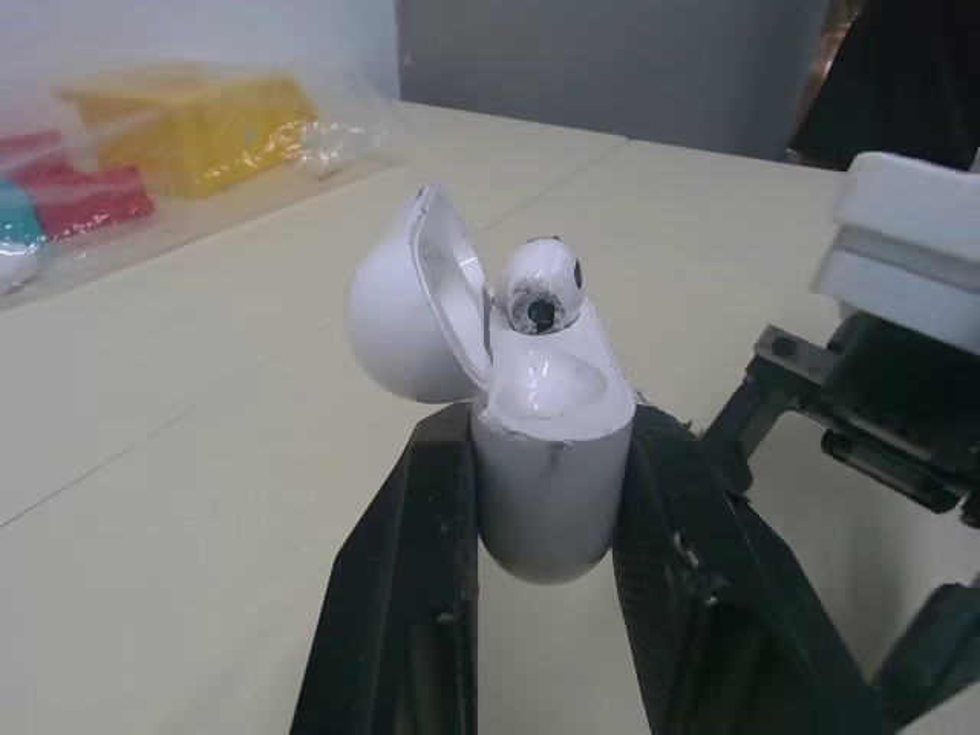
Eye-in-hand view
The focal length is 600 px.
Operator: Wider than 2.7 cm? I mean the earbud at <539, 294>. Reply YES or NO.
Robot: NO
